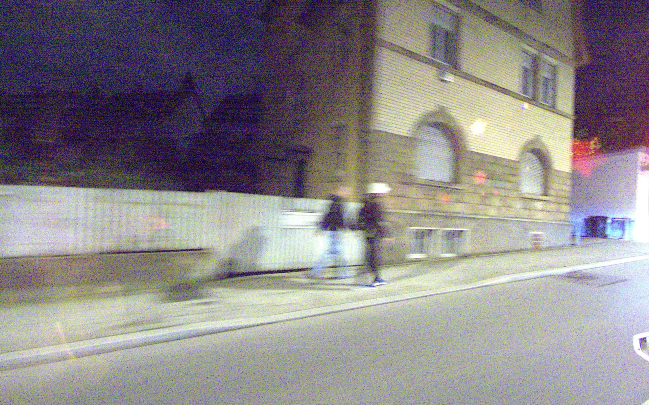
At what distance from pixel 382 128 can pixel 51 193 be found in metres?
6.40

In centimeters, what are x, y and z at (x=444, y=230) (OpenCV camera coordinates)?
(327, 67, 926)

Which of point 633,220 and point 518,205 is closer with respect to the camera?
point 518,205

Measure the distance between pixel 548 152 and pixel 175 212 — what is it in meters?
12.2

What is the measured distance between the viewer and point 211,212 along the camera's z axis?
5.87 meters

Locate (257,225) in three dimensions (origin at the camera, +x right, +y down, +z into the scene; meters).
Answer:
(-1.35, 0.38, 6.47)

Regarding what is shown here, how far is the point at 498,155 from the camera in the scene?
10338 mm

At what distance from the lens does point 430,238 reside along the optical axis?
350 inches

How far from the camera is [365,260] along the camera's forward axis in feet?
18.3

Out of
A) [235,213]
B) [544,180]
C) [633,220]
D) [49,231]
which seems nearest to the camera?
[49,231]

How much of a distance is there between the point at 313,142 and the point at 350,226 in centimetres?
529

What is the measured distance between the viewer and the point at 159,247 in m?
5.72

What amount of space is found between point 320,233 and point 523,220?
8188 mm

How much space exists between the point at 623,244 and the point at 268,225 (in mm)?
13724

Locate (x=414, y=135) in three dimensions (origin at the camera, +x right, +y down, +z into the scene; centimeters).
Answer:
(224, -169, 846)

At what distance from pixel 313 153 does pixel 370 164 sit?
9.76ft

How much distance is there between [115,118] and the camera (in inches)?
1457

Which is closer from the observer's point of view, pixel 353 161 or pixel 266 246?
pixel 266 246

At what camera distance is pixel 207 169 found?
57.0 ft

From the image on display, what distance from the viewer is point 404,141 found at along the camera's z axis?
8238mm

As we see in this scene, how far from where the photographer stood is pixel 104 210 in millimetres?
5519

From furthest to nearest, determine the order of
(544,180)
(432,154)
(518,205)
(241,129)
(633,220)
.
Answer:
1. (241,129)
2. (633,220)
3. (544,180)
4. (518,205)
5. (432,154)

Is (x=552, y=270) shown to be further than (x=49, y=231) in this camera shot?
Yes
